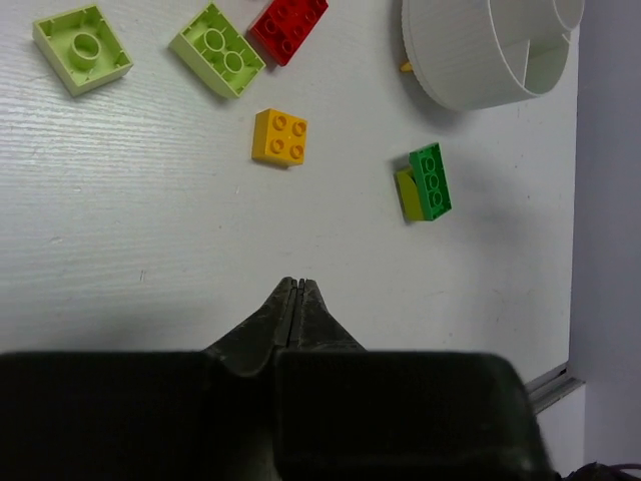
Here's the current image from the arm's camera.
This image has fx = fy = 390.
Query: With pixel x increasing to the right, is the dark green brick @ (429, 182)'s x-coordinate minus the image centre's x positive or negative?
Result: Positive
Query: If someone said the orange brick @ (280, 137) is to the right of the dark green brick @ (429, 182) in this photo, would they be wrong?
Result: Yes
